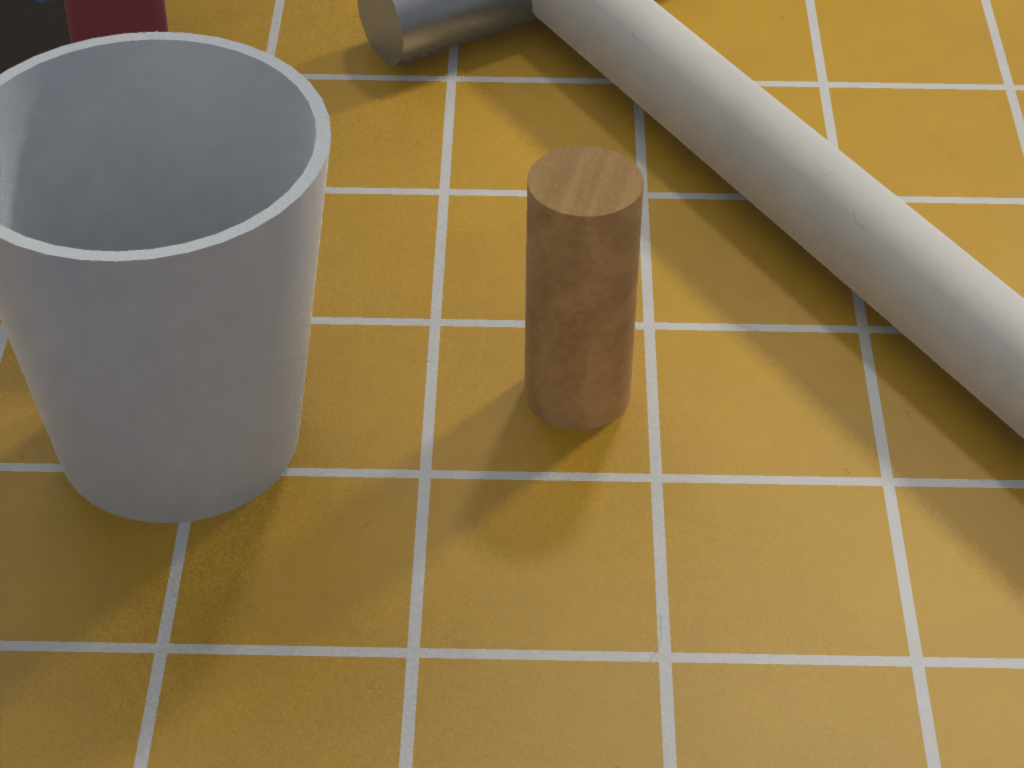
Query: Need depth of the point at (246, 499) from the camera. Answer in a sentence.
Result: In camera coordinates, the point at (246, 499) has a depth of 46.7 cm.
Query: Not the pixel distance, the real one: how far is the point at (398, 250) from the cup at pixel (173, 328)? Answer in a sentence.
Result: The distance of the point at (398, 250) from the cup at pixel (173, 328) is about 12.9 cm.
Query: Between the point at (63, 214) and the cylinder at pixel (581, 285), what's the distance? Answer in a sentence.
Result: From the point at (63, 214) to the cylinder at pixel (581, 285) it is 11.7 cm.
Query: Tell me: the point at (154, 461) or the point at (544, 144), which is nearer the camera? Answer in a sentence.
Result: In the comparison between the point at (154, 461) and the point at (544, 144), the closer to the camera is the point at (154, 461).
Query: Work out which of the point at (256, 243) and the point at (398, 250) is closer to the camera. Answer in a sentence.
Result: Out of the point at (256, 243) and the point at (398, 250), closest to the camera is the point at (256, 243).
